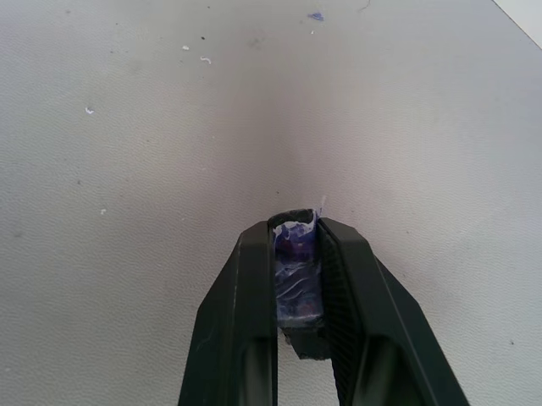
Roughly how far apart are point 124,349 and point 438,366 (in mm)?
74

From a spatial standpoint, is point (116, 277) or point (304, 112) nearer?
point (116, 277)

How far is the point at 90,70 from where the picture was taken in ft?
0.393

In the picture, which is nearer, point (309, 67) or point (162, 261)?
point (162, 261)

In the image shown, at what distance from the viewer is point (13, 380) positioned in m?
0.082

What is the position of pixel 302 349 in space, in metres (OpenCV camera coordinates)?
(0.009, 0.040, 0.088)

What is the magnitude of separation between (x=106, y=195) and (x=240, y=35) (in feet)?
0.263

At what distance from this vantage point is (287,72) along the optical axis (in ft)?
0.422

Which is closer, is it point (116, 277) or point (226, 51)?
point (116, 277)

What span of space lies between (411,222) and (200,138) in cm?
7.9

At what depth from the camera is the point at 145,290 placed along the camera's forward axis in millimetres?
94

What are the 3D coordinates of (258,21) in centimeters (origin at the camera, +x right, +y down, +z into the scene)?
(-0.3, -7.3, 13.5)

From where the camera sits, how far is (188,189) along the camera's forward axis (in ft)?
0.358

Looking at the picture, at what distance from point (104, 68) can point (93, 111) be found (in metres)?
0.018

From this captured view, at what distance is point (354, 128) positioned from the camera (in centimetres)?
12.5

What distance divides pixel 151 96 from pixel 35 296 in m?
0.074

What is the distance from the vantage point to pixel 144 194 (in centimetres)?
10.7

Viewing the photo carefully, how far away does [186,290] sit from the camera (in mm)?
97

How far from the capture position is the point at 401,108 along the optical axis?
0.433 ft

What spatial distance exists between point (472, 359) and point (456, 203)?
0.052 m

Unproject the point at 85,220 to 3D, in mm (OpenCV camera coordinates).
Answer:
(-55, 6, 101)
